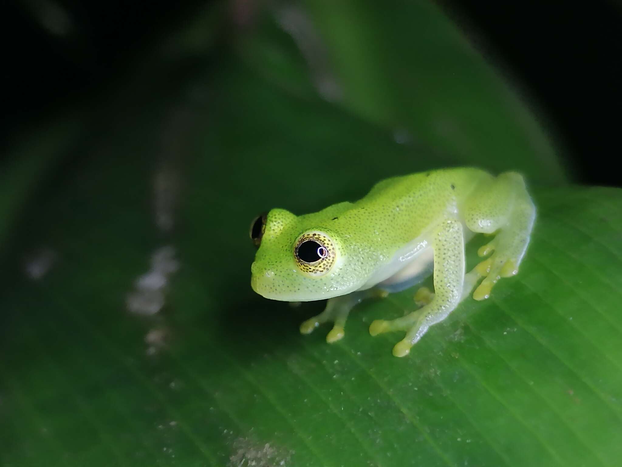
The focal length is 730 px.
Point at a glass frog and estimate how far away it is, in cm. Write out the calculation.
Location: (395, 247)
Edges: (251, 279), (534, 217)
Span in the image = √((534 − 251)² + (279 − 217)²) = 290 px
True span ≈ 2.1 cm
Distance from the camera = focal length × true span / span in the image = 730 × 2.1 / 290 = 5.3 cm
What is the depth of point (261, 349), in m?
0.051
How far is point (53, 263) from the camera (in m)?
0.061
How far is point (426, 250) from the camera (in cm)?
5.6
